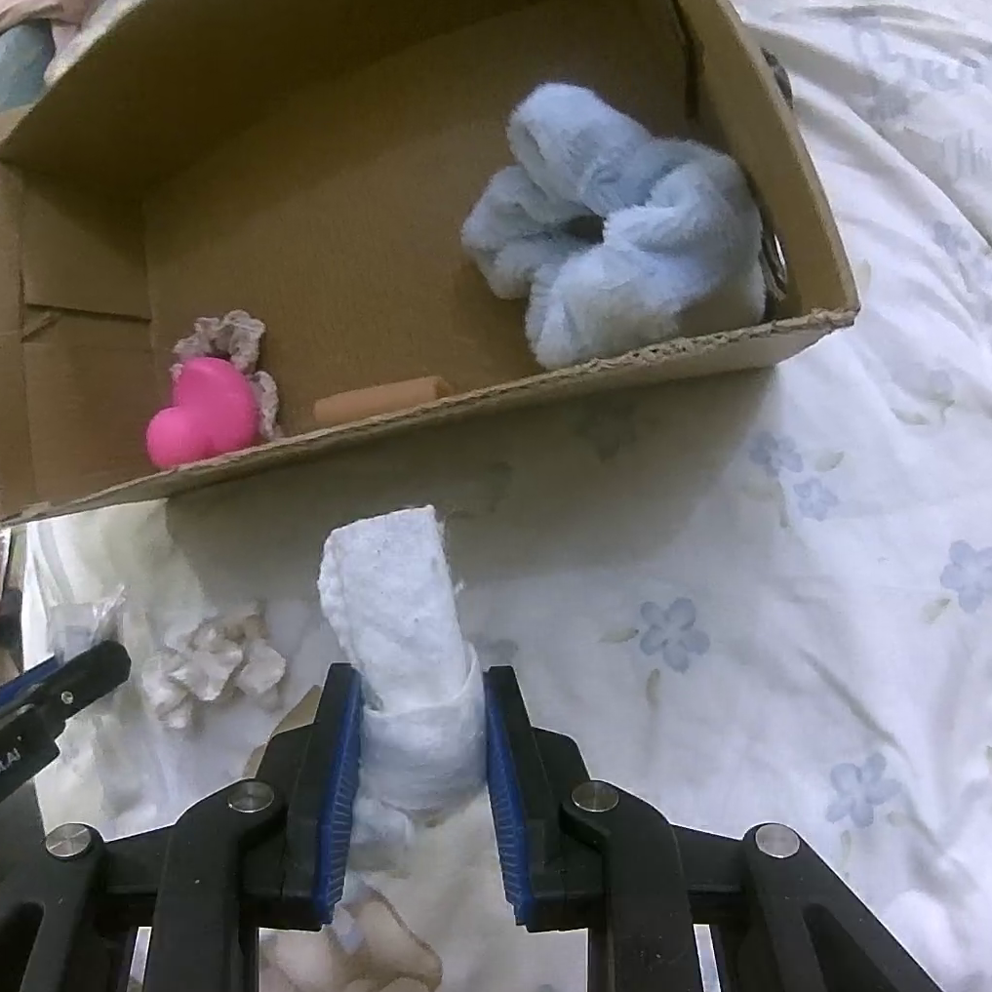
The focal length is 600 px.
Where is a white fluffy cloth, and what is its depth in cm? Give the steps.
Pixel: (387, 590)
Edges: (382, 516), (424, 811)
Size in pixels = √((424 − 382)² + (811 − 516)²) = 298 px
Real size ≈ 5.9 cm
Depth = focal length × real size / size in pixels = 600 × 5.9 / 298 = 11.9 cm
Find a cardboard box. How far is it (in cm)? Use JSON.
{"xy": [279, 141], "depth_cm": 23.6}
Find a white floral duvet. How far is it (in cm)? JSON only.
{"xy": [886, 595], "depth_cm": 13.7}
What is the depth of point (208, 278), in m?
0.26
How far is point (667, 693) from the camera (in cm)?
16.2
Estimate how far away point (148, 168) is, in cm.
24.9
